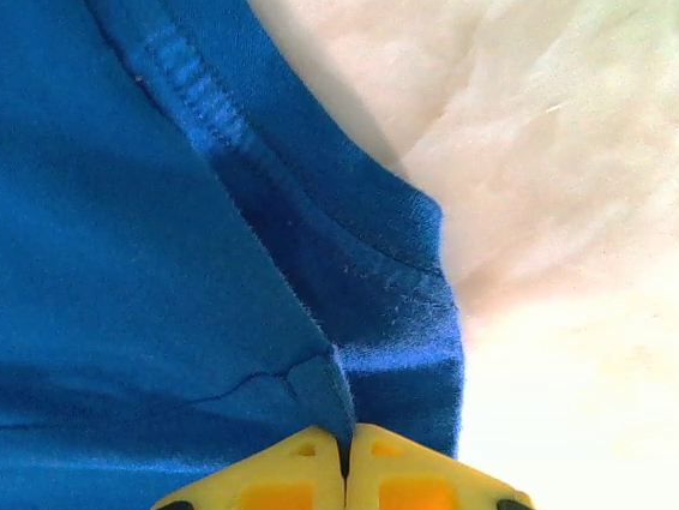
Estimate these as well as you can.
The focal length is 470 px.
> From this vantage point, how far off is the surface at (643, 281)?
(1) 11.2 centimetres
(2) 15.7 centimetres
1
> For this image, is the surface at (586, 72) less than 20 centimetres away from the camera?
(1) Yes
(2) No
1
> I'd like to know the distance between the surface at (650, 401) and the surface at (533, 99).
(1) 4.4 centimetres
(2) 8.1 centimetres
2
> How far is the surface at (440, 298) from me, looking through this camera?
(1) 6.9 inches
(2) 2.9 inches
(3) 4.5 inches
3
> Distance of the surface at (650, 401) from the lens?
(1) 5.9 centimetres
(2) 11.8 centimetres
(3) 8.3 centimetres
2
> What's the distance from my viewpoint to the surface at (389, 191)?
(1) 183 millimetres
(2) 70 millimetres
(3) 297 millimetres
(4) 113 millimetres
4
